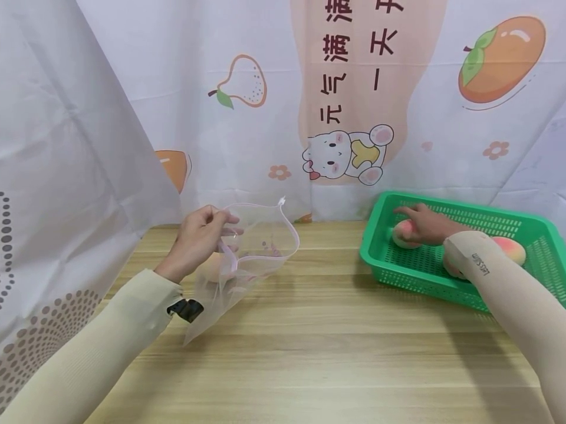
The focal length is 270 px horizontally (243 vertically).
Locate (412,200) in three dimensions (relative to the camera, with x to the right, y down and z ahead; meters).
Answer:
(0.312, -0.030, 0.644)

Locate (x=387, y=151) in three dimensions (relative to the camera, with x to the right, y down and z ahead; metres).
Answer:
(0.225, -0.144, 0.577)

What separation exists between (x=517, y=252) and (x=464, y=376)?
289mm

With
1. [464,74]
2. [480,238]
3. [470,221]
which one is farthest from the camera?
[470,221]

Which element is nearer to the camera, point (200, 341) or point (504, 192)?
point (200, 341)

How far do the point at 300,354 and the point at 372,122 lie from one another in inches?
19.47

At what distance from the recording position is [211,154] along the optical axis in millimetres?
612

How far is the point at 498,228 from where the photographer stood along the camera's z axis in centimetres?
58.3

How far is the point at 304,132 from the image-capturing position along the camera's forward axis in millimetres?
539

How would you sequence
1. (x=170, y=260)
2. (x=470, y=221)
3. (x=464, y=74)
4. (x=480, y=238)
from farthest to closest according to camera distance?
(x=470, y=221) > (x=464, y=74) > (x=480, y=238) > (x=170, y=260)

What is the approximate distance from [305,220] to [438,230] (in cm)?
34.6

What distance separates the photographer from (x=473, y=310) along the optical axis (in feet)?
1.639

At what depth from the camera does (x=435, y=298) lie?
0.522 meters

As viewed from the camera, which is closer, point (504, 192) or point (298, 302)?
point (298, 302)

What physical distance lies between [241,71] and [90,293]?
0.536 meters

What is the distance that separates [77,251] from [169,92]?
0.363 meters

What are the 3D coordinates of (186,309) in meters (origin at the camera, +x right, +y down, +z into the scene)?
(-0.127, 0.143, 0.368)

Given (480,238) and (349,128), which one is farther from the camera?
(349,128)

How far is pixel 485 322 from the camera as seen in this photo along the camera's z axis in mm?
477

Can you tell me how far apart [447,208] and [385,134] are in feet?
0.813

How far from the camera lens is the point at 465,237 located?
41.7 cm

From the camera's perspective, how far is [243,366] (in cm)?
44.9

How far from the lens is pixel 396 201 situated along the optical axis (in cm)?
65.7
